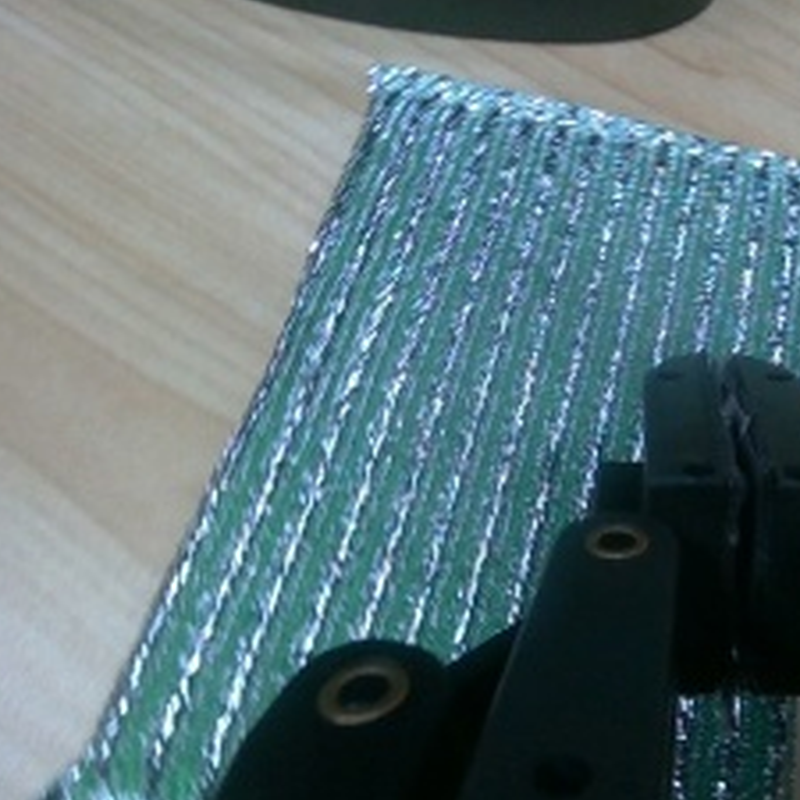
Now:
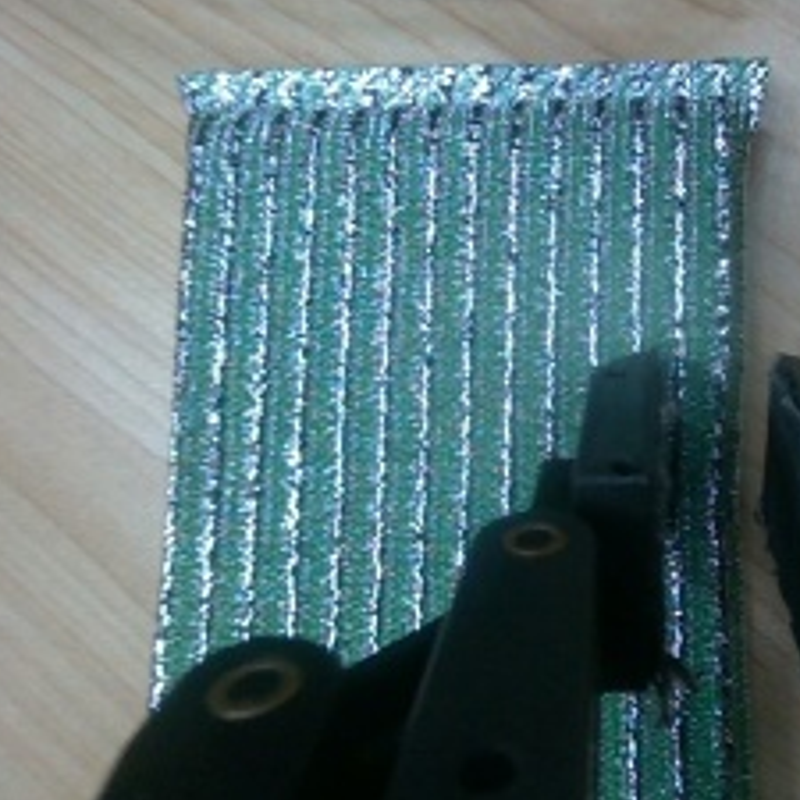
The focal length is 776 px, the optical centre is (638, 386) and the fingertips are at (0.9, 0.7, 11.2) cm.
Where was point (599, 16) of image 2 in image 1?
[610, 66]
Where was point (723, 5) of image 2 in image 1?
[704, 66]
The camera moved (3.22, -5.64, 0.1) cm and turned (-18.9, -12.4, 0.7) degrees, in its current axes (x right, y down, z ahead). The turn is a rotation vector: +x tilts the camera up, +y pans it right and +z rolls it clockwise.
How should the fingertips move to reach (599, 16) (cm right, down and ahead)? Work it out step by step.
Same point in image 1: (610, 66)
Lens distortion: small
With the camera's turn undone = (610, 66) rotated by (18.9, 12.4, -0.7) degrees = (788, -307)
Disparity in y = -307 - 16 = -323 px
Pixels from centre = -307 - 386 = -693 px
Depth = (focal length · move down - pixels from centre · move ahead) / disparity = (776 · (-5.64) - (-693) · 0.1) / (-323) = (-4376.64 - (-69.3)) / (-323) = -4307.34 / (-323) = 13.3 cm
Right of the camera = (x - centre x) · depth / focal length = (599 - 638) · 13.3 / 776 = -0.7 cm
Down from the camera = (y - centre y) · depth / focal length = (16 - 386) · 13.3 / 776 = -6.3 cm
Offset = (right, down, depth) - fingertips = (-0.7, -6.3, 13.3) - (0.9, 0.7, 11.2) = (-1.6, -7.0, 2.1) cm
Between the fingers? no
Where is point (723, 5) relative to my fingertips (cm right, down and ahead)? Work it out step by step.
Same point in image 1: (704, 66)
Lens distortion: small
With the camera's turn undone = (704, 66) rotated by (18.9, 12.4, -0.7) degrees = (912, -328)
Disparity in y = -328 - 5 = -333 px
Pixels from centre = -328 - 386 = -714 px
Depth = (focal length · move down - pixels from centre · move ahead) / disparity = (776 · (-5.64) - (-714) · 0.1) / (-333) = (-4376.64 - (-71.4)) / (-333) = -4305.24 / (-333) = 12.9 cm
Right of the camera = (x - centre x) · depth / focal length = (723 - 638) · 12.9 / 776 = 1.4 cm
Down from the camera = (y - centre y) · depth / focal length = (5 - 386) · 12.9 / 776 = -6.3 cm
Offset = (right, down, depth) - fingertips = (1.4, -6.3, 12.9) - (0.9, 0.7, 11.2) = (0.5, -7.0, 1.7) cm
Between the fingers? no
